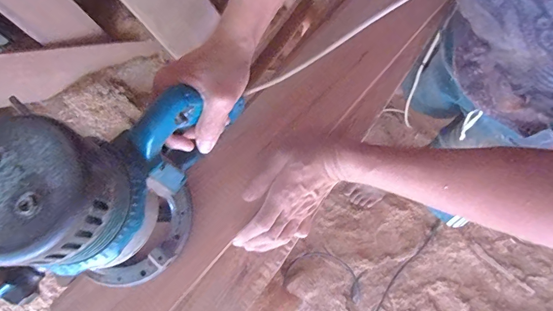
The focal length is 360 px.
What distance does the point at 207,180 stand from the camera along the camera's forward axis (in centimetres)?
43.8

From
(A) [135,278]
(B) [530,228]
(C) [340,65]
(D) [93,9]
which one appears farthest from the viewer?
(D) [93,9]

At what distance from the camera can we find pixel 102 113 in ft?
3.362

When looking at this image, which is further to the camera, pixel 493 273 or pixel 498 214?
pixel 493 273

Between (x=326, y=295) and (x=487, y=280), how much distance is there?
499 mm

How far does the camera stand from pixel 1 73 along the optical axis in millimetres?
850

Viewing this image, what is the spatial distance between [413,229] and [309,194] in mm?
871

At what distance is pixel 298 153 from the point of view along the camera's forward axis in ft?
1.380

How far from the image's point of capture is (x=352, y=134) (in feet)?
1.639

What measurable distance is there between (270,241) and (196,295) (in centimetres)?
11.7

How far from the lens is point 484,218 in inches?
12.55

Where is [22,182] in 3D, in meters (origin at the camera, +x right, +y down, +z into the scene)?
(-0.168, 0.018, 0.227)

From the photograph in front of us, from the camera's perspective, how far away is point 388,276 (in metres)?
1.135

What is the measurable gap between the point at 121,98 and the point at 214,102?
817 mm

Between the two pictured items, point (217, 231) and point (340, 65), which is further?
point (340, 65)

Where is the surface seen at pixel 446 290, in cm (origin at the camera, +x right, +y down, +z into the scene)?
(51.8, 41.3, 113.6)

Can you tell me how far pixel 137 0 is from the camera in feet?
3.213

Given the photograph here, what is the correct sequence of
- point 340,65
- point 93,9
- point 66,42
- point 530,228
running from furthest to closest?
1. point 93,9
2. point 66,42
3. point 340,65
4. point 530,228

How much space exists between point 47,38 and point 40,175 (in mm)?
970

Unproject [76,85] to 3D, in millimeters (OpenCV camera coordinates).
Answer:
(-573, -201, 986)

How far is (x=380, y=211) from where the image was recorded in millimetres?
1196

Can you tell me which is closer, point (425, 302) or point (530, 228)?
point (530, 228)

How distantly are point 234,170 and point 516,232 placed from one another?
288 mm
